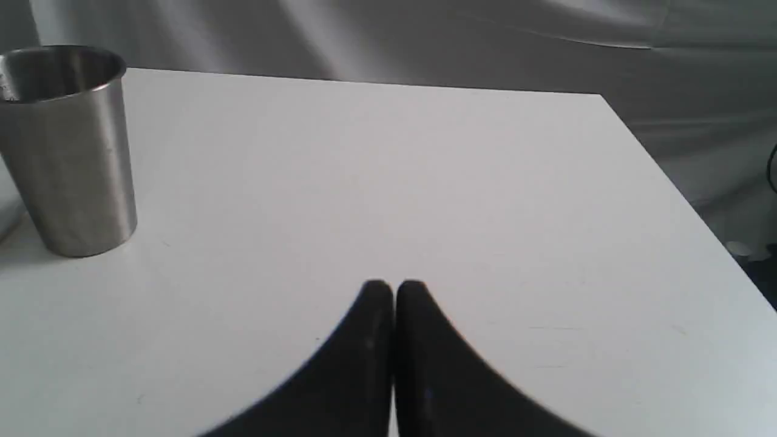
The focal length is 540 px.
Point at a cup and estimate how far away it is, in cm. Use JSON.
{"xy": [67, 148], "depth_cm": 31.2}
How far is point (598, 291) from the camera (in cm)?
40.2
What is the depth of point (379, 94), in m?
0.660
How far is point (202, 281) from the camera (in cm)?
35.9
